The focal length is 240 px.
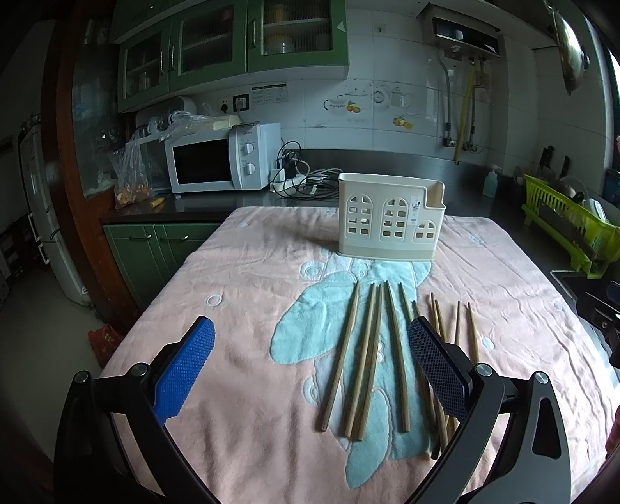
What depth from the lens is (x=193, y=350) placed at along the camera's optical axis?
0.088m

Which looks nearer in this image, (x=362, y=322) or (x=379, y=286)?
(x=362, y=322)

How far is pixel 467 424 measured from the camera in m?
0.041

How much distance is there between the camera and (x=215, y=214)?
0.741m

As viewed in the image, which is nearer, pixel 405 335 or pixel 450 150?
pixel 405 335

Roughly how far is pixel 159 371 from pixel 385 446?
21.0 centimetres

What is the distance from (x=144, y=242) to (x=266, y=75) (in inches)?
33.43

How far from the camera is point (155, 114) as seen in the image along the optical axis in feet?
2.907

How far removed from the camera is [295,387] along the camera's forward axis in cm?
22.6

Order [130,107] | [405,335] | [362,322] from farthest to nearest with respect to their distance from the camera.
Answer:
1. [130,107]
2. [362,322]
3. [405,335]

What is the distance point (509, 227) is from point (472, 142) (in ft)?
1.957

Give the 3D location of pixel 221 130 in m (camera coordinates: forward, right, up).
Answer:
(0.755, -0.325, 0.444)

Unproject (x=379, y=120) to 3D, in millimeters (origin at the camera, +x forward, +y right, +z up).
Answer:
(987, 331, 623)

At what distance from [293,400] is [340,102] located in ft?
3.768

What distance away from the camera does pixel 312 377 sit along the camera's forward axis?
237 mm

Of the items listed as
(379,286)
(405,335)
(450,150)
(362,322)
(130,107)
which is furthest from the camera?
(450,150)

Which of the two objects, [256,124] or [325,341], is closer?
[325,341]

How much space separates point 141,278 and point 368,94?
1.387 metres

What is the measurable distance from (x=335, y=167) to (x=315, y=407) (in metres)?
1.073

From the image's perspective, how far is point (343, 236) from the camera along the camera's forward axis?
0.432 metres

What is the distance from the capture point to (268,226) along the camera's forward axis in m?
0.563

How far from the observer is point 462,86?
795mm

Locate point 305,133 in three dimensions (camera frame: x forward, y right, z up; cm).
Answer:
(106.2, -2.4, 57.0)
